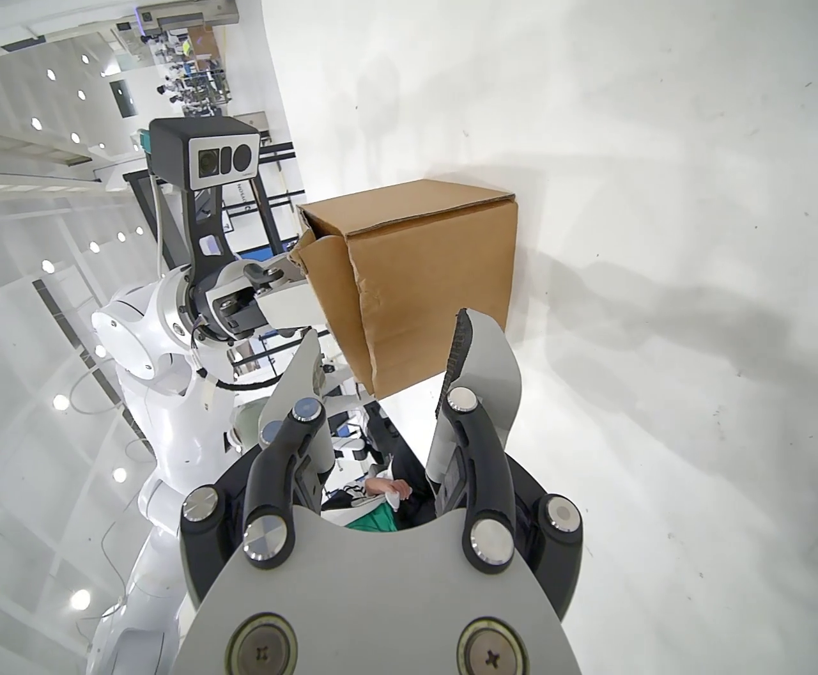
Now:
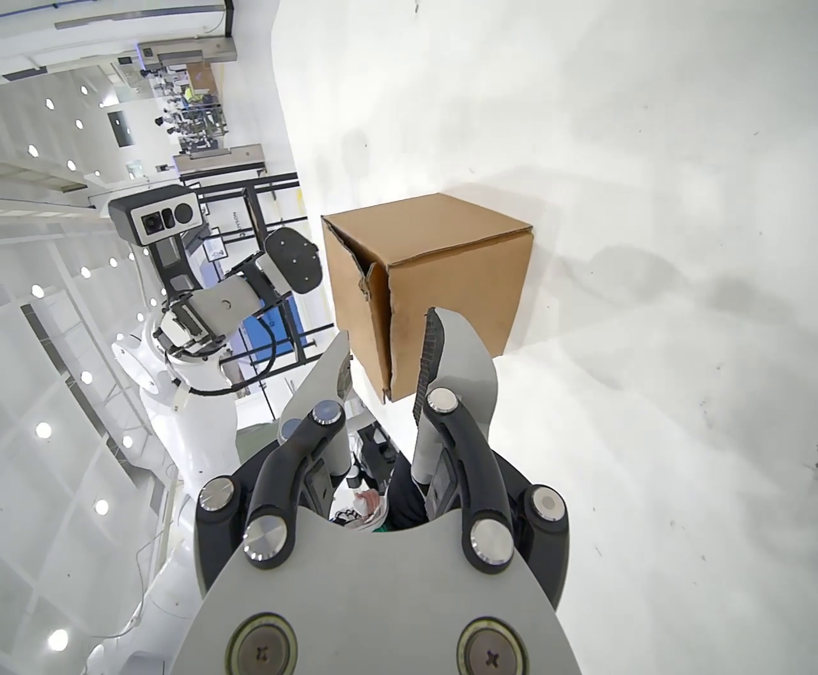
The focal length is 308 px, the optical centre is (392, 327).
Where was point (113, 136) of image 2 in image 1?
[116, 106]
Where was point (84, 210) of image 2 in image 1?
[89, 184]
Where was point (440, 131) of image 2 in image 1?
[437, 93]
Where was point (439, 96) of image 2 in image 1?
[435, 50]
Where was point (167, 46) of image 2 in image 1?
[166, 9]
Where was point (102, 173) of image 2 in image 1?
[106, 145]
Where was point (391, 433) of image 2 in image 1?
[392, 413]
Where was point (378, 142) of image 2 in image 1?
[372, 107]
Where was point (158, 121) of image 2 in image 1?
[160, 90]
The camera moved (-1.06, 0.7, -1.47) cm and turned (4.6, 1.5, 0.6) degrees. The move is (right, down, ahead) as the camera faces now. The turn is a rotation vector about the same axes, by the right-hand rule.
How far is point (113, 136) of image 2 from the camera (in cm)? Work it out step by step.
In image 1: (116, 106)
Lens distortion: too large to triangulate
Estimated depth ≈ 434.4 cm
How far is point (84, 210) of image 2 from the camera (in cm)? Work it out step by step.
In image 1: (89, 184)
Lens distortion: too large to triangulate
Estimated depth ≈ 443.7 cm
